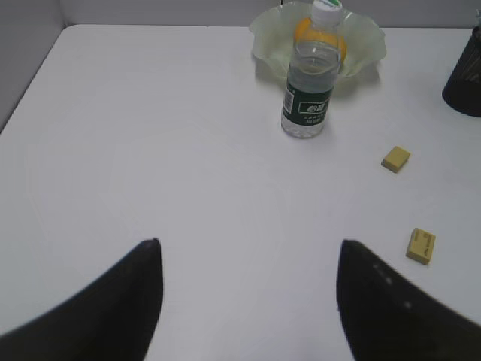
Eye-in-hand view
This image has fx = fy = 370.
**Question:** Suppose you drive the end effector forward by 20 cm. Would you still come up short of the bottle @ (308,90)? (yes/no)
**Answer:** yes

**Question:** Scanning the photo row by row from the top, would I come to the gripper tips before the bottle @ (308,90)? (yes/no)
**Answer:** no

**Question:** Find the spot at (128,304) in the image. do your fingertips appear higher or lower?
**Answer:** higher

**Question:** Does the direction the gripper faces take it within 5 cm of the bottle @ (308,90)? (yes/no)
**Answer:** no

